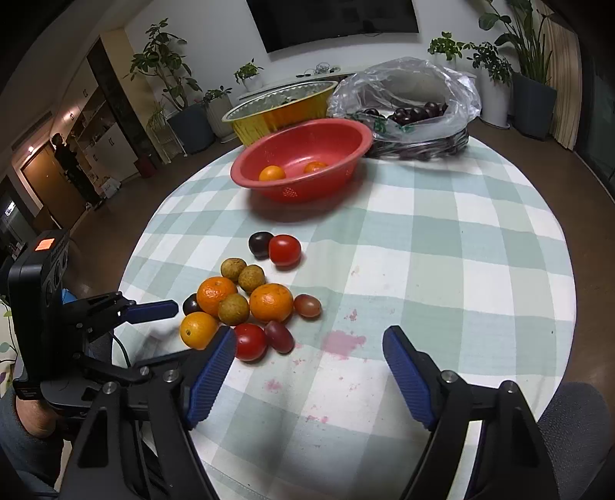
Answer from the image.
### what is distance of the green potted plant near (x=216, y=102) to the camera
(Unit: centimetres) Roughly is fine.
169 cm

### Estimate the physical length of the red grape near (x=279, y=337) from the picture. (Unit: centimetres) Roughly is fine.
3 cm

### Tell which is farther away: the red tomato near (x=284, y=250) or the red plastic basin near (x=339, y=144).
the red plastic basin

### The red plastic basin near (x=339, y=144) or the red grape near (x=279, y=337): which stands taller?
the red plastic basin

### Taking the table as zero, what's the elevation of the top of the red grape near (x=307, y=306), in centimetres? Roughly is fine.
2 cm

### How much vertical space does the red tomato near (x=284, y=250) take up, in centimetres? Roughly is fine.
3 cm

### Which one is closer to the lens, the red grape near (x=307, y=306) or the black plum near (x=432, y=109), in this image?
the red grape

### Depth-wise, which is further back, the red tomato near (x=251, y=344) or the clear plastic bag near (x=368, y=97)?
the clear plastic bag

